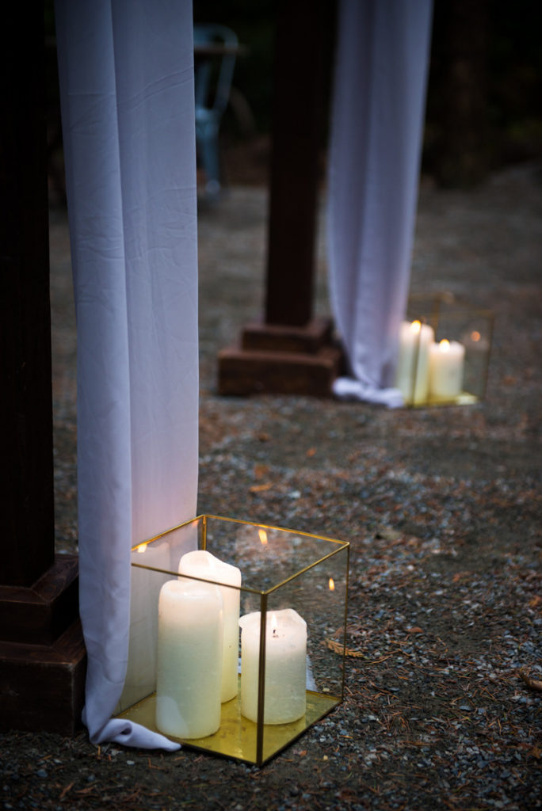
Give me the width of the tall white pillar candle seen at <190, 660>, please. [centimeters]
7 centimetres, roughly.
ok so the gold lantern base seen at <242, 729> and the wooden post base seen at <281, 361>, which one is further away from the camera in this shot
My answer is the wooden post base.
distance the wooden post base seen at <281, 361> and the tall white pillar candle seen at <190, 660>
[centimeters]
That's roughly 139 centimetres.
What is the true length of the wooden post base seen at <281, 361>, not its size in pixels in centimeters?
Maybe 27 centimetres.
